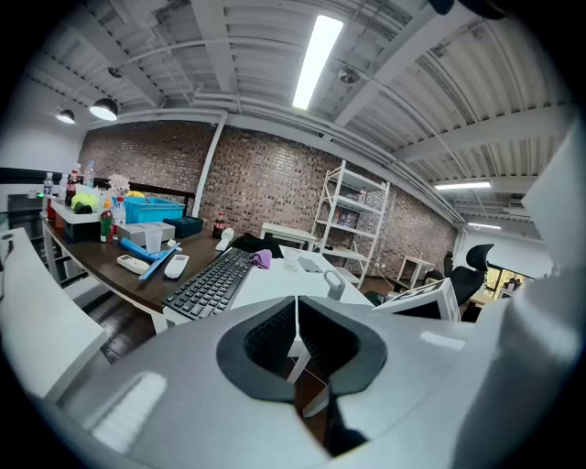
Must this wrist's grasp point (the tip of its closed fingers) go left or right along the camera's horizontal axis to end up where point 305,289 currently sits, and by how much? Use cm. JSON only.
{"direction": "right", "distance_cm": 3.1}

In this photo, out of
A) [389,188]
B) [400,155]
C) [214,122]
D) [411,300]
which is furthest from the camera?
[389,188]

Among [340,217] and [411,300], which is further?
[340,217]

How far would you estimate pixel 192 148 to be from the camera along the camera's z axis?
6.406ft

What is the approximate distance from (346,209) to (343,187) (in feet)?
1.43

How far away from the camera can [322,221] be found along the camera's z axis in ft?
7.66

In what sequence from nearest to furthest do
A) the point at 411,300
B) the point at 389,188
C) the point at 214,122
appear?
the point at 411,300 → the point at 214,122 → the point at 389,188

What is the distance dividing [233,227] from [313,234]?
1.45m

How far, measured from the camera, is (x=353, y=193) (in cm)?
258.0

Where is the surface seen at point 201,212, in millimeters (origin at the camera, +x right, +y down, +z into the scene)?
(-1609, -349, 2134)

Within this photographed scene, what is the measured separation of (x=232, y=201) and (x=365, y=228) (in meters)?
2.69

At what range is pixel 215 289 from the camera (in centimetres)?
30.0

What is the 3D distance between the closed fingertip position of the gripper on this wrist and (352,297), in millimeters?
458

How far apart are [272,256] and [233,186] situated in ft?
6.48

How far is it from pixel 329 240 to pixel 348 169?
1.51 meters

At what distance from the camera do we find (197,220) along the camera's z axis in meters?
0.76

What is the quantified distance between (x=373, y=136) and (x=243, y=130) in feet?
8.36

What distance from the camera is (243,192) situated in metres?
2.25

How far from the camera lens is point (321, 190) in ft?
8.37

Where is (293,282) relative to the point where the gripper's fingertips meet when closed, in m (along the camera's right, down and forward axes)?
(-0.011, 0.136, 0.388)

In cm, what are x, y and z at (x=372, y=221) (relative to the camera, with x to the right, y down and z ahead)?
(169.4, -23.5, 276.6)

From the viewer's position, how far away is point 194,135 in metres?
1.92

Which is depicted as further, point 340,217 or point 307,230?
point 307,230

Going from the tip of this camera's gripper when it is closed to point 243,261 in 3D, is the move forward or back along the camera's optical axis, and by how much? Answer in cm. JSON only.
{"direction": "forward", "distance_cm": 40.5}

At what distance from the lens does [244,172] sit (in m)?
2.21

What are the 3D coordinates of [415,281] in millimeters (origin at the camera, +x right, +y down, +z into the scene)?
(3154, 1298, 2805)

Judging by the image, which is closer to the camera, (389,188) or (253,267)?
(253,267)
